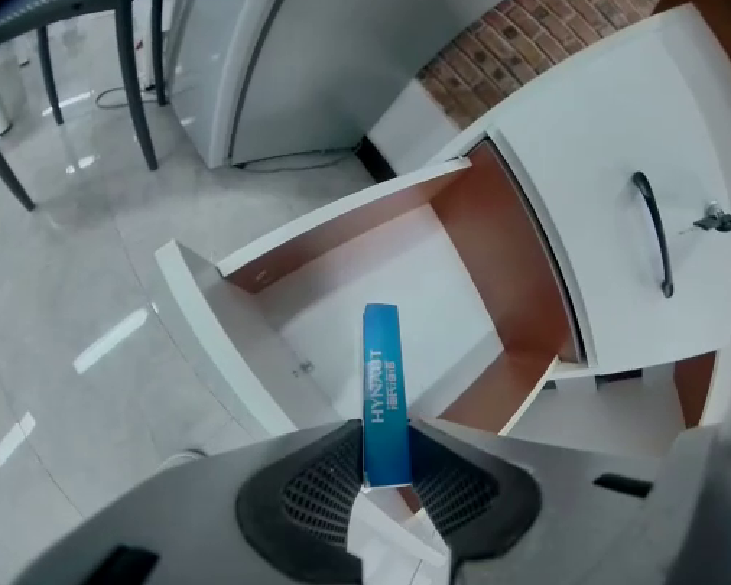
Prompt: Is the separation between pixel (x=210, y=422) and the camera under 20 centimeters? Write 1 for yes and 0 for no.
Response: 0

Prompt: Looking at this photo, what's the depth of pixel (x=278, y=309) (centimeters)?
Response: 23.1 centimeters

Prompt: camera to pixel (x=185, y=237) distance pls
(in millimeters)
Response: 391 millimeters

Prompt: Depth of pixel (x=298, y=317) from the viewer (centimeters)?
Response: 23.7 centimeters

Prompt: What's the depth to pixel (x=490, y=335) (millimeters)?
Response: 317 millimeters

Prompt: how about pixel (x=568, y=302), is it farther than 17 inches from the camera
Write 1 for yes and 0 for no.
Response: 0

